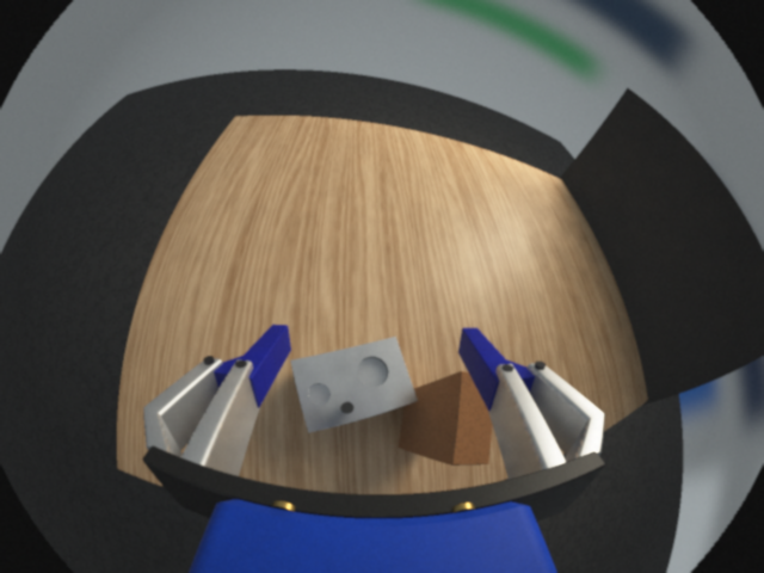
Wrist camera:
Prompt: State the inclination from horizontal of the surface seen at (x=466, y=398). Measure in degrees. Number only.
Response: 1

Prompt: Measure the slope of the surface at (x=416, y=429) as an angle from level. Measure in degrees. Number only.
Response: 90

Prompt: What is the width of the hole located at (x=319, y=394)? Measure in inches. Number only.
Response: 0.9

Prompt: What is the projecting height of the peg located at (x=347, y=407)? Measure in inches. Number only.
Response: 0.7

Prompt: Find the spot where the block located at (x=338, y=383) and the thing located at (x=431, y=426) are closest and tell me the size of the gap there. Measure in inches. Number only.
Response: 0.2

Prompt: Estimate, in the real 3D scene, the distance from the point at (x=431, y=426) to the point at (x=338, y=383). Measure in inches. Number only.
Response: 4.1

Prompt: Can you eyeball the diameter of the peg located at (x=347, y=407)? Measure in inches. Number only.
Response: 0.5

